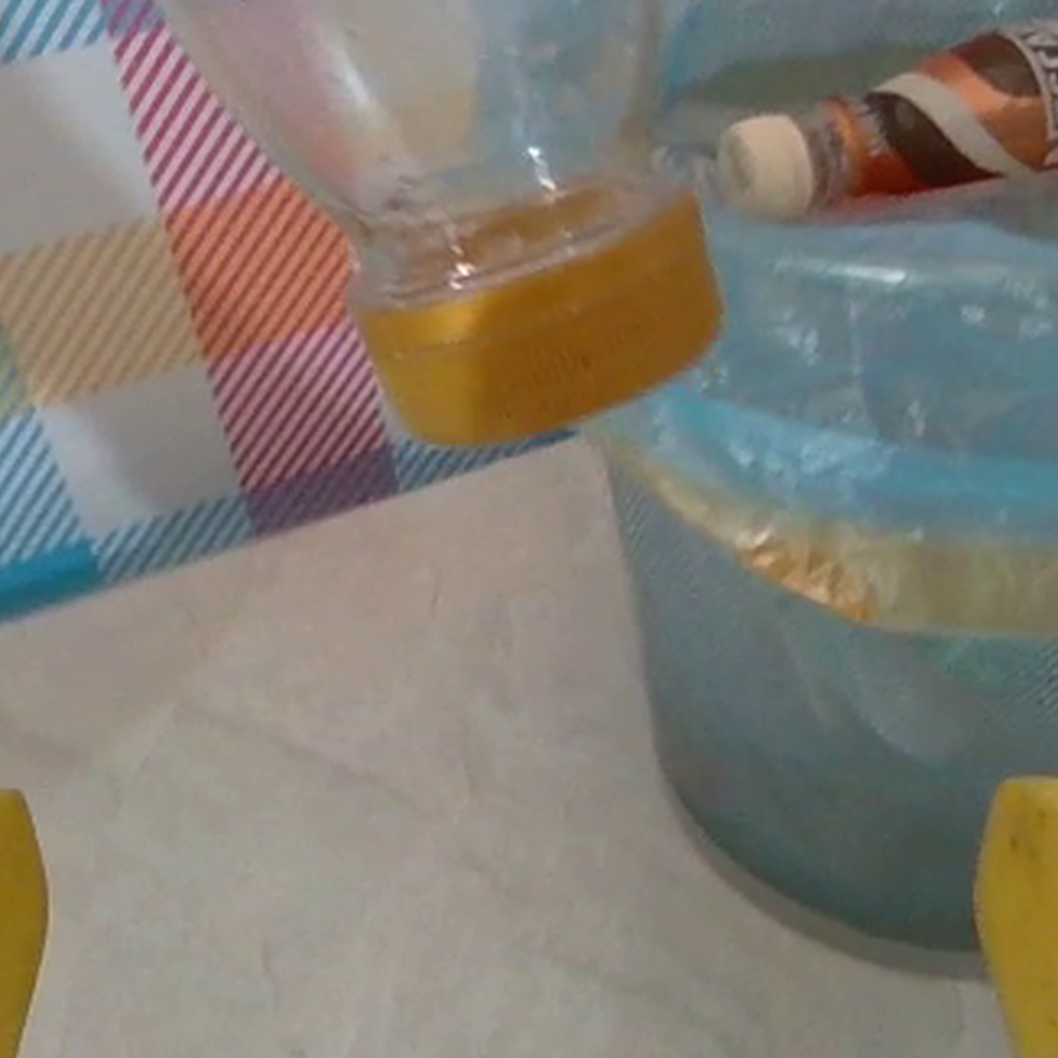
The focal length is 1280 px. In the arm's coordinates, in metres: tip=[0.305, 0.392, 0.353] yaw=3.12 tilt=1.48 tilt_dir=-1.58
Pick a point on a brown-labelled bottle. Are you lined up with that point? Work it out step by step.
Brown-labelled bottle: at (1017, 92)
Where the gripper would land if lowered vertically: below the picture
Gap right in the picture ~ 0.148 m
Gap up in the picture ~ 0.308 m
Picture right, in the arm's axes = (cos(yaw), sin(yaw)) = (cos(3.12), sin(3.12)) = (-1.000, 0.022)
Picture up, in the arm's axes = (-sin(yaw), cos(yaw)) = (-0.022, -1.000)
Move = gap right * picture right + gap up * picture up = 0.148 * (-1.000, 0.022) + 0.308 * (-0.022, -1.000) = (-0.155, -0.305) m
New position = tip + move = (0.305, 0.392) + (-0.155, -0.305) = (0.150, 0.087) m
Length of the move = sqrt((-0.155)**2 + (-0.305)**2) = 0.342 m
Lined up (within 0.02 m)? 0.342 >= 0.02, so no
